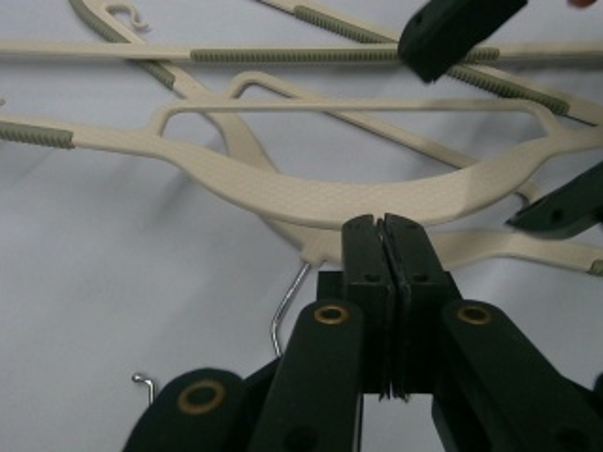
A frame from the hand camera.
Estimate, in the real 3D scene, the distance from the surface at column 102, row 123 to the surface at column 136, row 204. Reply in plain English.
The distance is about 1.9 inches.
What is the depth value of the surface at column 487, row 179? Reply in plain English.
The camera is 4.4 inches from the surface at column 487, row 179.
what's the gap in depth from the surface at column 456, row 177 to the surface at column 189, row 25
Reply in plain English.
The surface at column 189, row 25 is 4.4 inches farther back.
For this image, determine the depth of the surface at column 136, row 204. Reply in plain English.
That's 7.0 inches.
